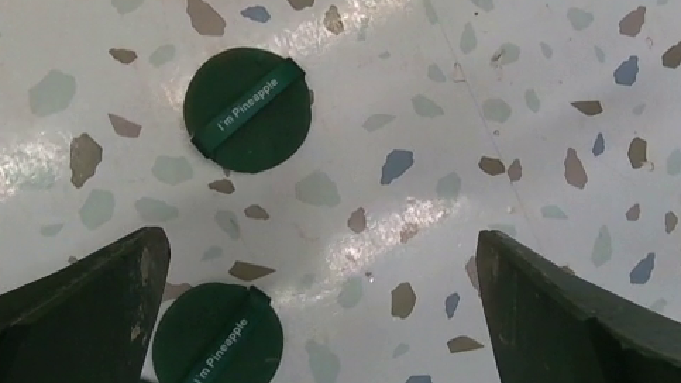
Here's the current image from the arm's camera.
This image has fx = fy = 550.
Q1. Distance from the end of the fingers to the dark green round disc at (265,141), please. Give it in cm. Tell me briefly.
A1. Approximately 8.8 cm.

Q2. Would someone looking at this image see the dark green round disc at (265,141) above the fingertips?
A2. Yes.

